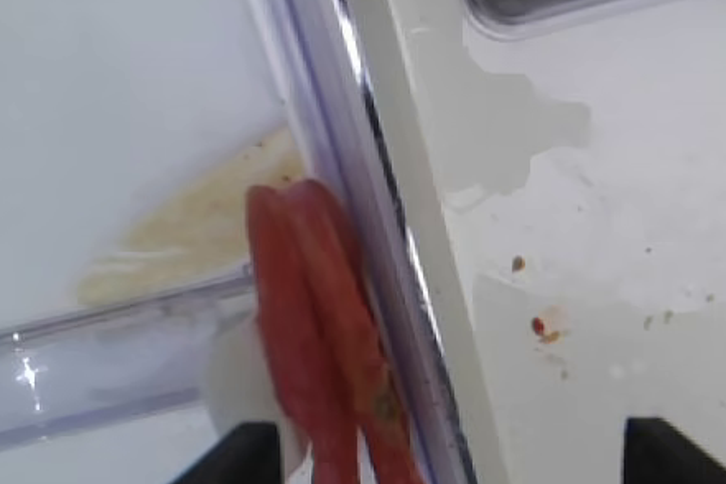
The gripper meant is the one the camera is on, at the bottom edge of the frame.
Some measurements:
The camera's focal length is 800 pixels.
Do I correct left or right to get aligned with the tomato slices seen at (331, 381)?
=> Left.
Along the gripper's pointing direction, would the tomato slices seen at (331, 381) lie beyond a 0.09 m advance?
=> No.
